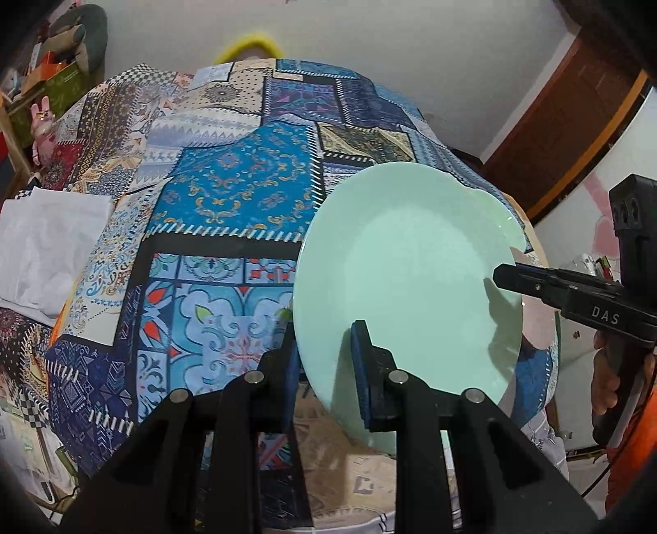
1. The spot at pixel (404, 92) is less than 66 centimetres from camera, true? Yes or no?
no
